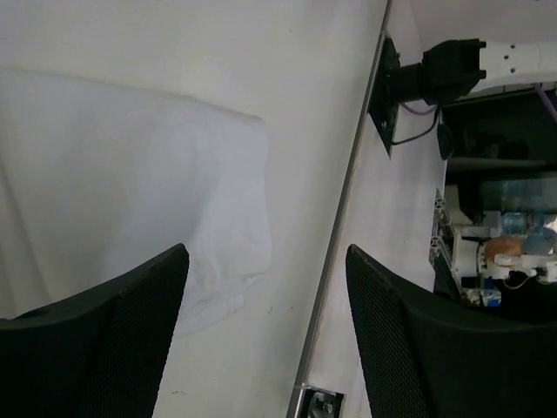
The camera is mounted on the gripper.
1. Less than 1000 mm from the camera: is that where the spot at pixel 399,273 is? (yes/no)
yes
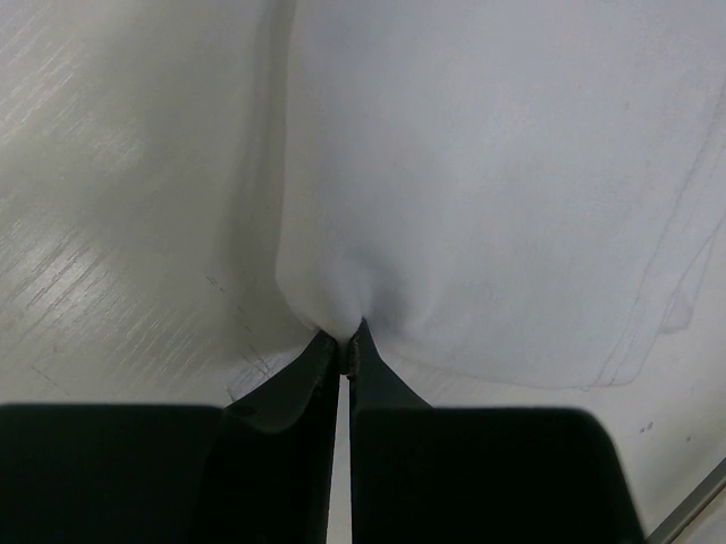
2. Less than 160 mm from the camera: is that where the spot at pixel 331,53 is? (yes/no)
yes
